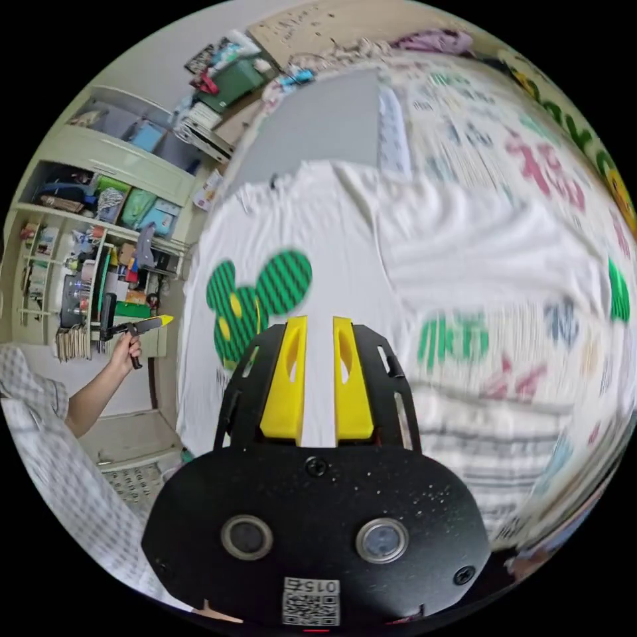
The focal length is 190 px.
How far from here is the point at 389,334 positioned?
33.9 centimetres
